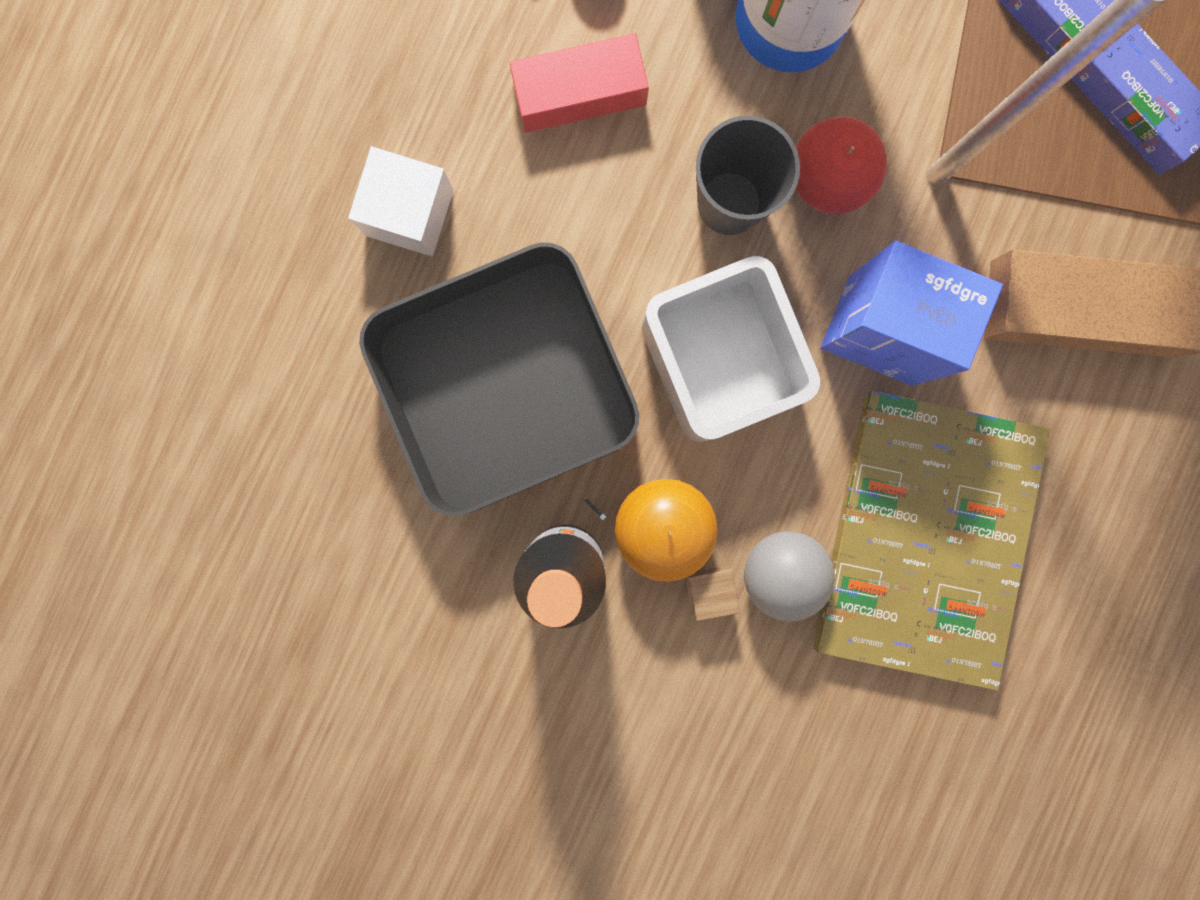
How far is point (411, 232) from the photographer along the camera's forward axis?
0.745m

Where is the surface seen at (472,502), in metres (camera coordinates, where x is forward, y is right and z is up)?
(0.793, -0.099, -0.041)

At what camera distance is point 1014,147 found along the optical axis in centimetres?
80.1

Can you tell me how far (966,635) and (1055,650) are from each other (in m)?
0.081

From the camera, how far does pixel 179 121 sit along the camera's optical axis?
31.54 inches

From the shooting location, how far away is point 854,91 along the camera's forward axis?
80.6 centimetres

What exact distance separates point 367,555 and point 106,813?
0.927 feet

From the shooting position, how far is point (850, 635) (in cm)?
77.6

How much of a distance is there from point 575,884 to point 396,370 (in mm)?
423

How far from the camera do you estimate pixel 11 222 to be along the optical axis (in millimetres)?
798

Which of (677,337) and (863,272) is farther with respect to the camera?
(677,337)

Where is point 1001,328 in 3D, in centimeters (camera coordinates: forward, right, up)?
(76.7, 30.2, 9.1)

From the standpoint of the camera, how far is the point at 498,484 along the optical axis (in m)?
0.794

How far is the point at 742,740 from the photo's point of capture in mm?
794

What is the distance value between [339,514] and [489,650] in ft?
0.518
